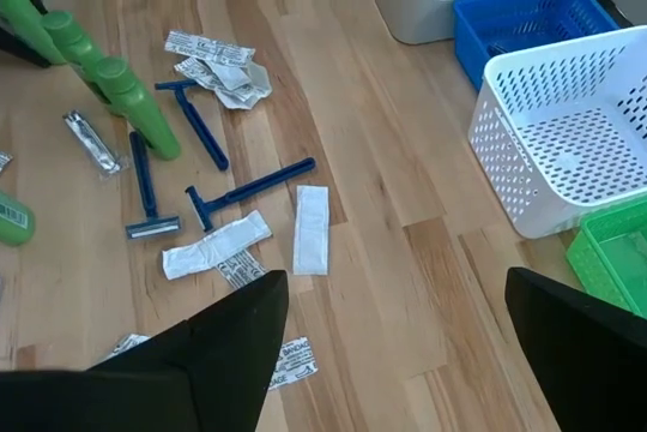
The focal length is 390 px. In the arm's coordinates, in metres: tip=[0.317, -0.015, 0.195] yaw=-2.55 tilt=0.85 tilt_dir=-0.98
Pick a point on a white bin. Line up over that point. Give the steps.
White bin: pixel (608, 119)
Where the gripper would land: (378, 369)
Gap right in the image ≈ 0.245 m
Gap up in the image ≈ 0.248 m
Image right, in the arm's axes = (cos(yaw), sin(yaw)) = (cos(-2.55), sin(-2.55)) = (-0.830, -0.558)
Image up, in the arm's axes = (-sin(yaw), cos(yaw)) = (0.558, -0.830)
Move = gap right * image right + gap up * image up = 0.245 * (-0.830, -0.558) + 0.248 * (0.558, -0.830) = (-0.065, -0.343) m
Target = tip + move = (0.317, -0.015) + (-0.065, -0.343) = (0.252, -0.358) m
Length of the move = sqrt((-0.065)^2 + (-0.343)^2) = 0.349 m
Lined up already (within 0.02 m)? 0.349 >= 0.02, so no
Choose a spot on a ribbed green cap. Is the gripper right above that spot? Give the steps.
Ribbed green cap: pixel (115, 76)
Where the gripper would land: (378, 369)
Gap right in the image ≈ -0.193 m
Gap up in the image ≈ 0.184 m
Image right, in the arm's axes = (cos(yaw), sin(yaw)) = (cos(-2.55), sin(-2.55)) = (-0.830, -0.558)
Image up, in the arm's axes = (-sin(yaw), cos(yaw)) = (0.558, -0.830)
Move = gap right * image right + gap up * image up = -0.193 * (-0.830, -0.558) + 0.184 * (0.558, -0.830) = (0.263, -0.045) m
Target = tip + move = (0.317, -0.015) + (0.263, -0.045) = (0.580, -0.060) m
Length of the move = sqrt(0.263^2 + (-0.045)^2) = 0.267 m
Lined up (within 0.02 m)? 0.267 >= 0.02, so no
